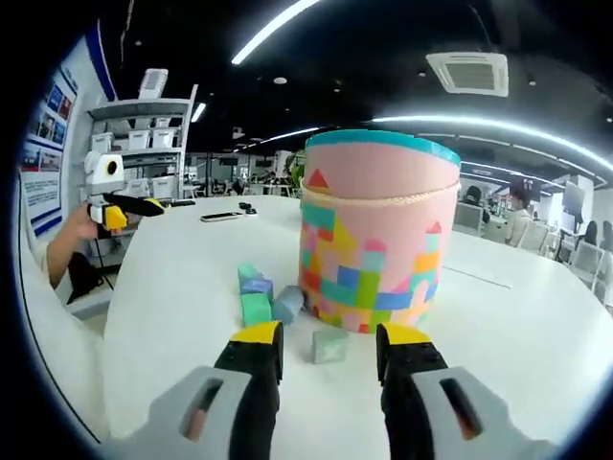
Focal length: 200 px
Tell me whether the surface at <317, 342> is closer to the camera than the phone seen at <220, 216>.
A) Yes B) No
A) Yes
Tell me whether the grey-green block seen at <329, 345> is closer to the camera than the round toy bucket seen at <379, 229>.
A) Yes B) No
A) Yes
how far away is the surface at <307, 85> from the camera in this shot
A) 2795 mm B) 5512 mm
A) 2795 mm
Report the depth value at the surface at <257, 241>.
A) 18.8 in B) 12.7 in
A) 18.8 in
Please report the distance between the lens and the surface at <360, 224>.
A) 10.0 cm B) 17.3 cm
B) 17.3 cm
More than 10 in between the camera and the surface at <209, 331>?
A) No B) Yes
A) No
